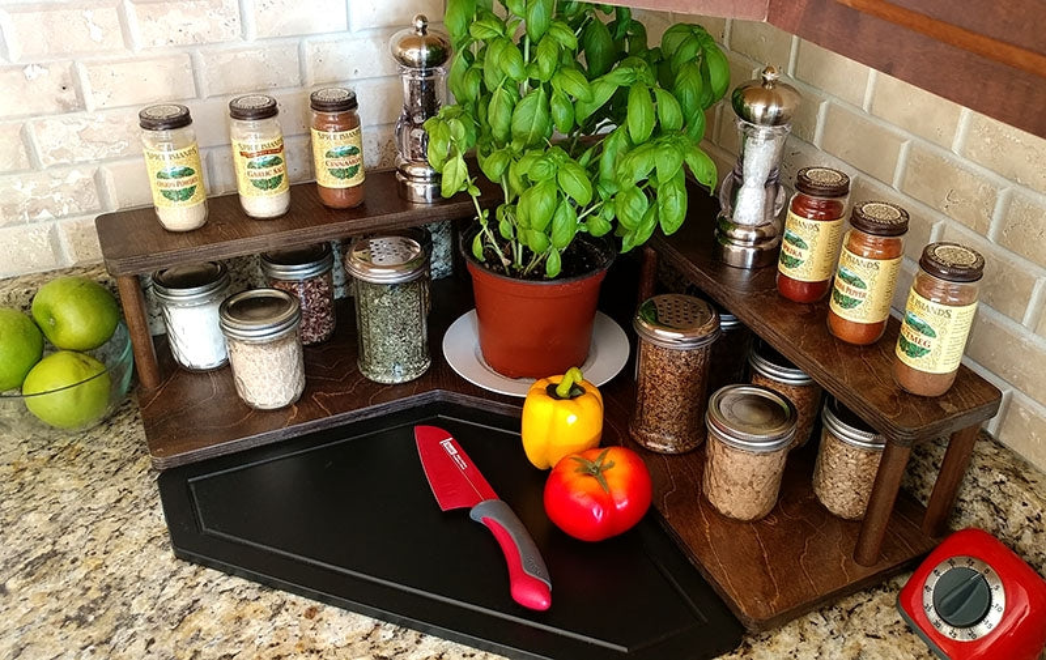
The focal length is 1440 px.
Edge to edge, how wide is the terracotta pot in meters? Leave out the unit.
0.14

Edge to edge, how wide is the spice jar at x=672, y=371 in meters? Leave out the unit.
0.06

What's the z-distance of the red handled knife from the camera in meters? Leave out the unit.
1.16

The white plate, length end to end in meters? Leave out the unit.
0.17

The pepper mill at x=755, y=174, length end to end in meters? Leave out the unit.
0.17

